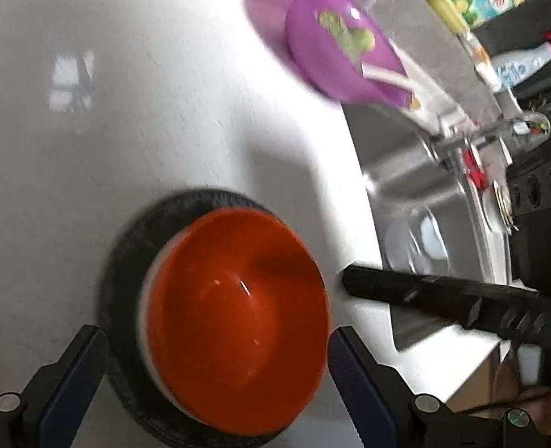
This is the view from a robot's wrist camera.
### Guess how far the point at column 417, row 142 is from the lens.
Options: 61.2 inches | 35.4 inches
35.4 inches

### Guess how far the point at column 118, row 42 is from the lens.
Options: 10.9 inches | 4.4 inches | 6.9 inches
10.9 inches

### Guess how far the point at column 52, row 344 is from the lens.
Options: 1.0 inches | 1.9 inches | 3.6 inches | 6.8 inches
6.8 inches

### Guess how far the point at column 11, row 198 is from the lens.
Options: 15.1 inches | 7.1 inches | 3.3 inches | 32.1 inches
7.1 inches

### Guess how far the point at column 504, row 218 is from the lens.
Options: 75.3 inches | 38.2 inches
38.2 inches

